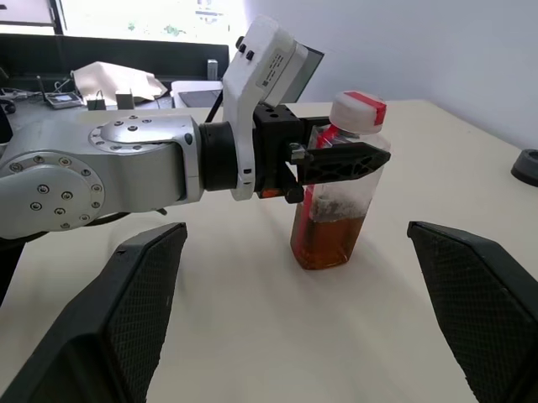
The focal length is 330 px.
depth of the red strip near (380,107)
I need it in inches.
9 inches
Which is the closer of the two, the white cap near (357,112) or the bottle near (331,214)?
the white cap
Does a 2.1 inches opening suffice to grasp the white cap near (357,112) across its width? Write 1 for yes and 0 for no.
1
Based on this photo, what's the distance between the bottle near (331,214) and the white cap near (357,112)? I need it in inches.
4 inches
